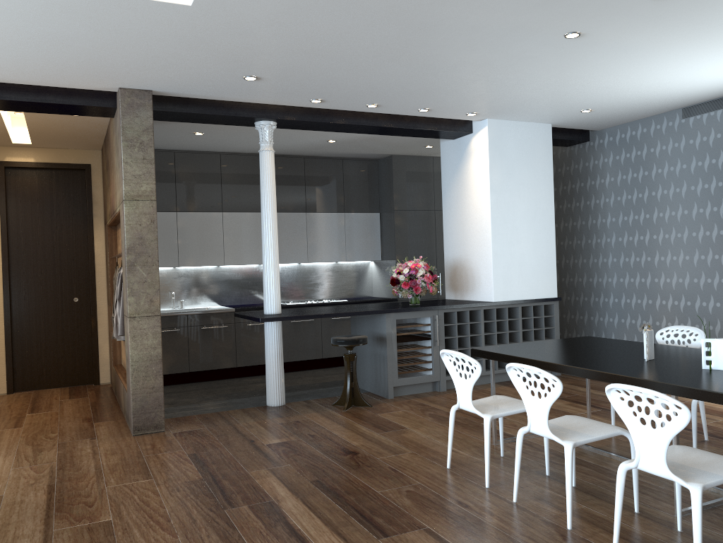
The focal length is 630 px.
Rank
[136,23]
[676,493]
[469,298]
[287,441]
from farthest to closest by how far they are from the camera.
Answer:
[469,298]
[287,441]
[136,23]
[676,493]

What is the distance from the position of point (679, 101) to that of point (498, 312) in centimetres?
295

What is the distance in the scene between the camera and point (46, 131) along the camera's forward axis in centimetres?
691

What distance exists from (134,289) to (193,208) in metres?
3.03

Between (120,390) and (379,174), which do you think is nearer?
(120,390)

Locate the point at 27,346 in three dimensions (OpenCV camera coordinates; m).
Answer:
(-4.12, 0.92, 7.73)

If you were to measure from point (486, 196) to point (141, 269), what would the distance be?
3.81m

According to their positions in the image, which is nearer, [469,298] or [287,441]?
[287,441]

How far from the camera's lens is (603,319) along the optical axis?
7967mm

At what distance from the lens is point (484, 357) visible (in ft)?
15.3

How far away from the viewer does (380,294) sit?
31.4 feet

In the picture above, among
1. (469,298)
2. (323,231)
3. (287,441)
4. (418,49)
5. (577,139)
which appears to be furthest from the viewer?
(323,231)

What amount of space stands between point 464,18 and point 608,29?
3.61 ft

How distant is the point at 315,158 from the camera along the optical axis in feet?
29.6

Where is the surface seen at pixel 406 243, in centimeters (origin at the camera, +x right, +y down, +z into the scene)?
(66, -41, 916)

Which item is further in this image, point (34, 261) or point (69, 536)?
point (34, 261)

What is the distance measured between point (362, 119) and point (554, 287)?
3.01 metres

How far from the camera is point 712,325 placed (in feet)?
21.7

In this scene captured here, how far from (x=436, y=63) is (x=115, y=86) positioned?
2.72 meters

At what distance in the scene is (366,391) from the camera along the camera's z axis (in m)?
6.97

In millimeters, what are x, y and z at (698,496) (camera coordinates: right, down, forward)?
(1385, 924, 2572)

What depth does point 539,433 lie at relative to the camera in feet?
11.3

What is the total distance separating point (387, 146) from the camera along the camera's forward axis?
27.7 feet
